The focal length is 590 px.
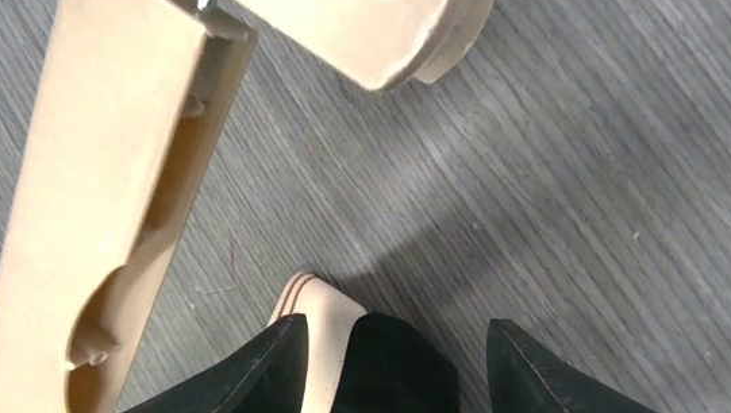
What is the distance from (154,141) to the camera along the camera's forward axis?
0.281 ft

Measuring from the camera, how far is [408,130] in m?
0.172

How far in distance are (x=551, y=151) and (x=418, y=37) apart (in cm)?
10.3

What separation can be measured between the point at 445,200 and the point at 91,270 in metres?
0.099

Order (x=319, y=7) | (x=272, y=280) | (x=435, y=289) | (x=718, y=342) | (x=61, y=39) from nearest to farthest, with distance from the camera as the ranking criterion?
(x=319, y=7), (x=61, y=39), (x=718, y=342), (x=435, y=289), (x=272, y=280)

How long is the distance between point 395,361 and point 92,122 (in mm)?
111

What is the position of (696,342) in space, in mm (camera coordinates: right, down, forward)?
(86, 35, 144)

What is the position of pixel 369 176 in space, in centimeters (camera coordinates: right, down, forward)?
(0.2, -0.9, 17.7)

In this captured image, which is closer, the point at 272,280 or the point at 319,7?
the point at 319,7

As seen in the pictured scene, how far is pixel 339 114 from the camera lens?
18.0 centimetres

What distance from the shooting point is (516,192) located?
0.527 ft

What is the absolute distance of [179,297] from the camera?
20.4cm

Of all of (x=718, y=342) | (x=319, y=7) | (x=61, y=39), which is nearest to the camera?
(x=319, y=7)

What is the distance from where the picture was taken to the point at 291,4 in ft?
0.227

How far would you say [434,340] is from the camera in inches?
6.69

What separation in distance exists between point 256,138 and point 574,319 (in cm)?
11.2

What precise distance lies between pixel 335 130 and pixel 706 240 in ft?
0.353

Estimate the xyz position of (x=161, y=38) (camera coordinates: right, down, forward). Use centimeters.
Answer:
(-2.7, -2.2, 8.2)

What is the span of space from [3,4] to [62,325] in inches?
6.93

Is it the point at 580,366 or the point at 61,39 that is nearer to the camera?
the point at 61,39

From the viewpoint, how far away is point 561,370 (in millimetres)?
99

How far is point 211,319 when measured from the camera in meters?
0.199
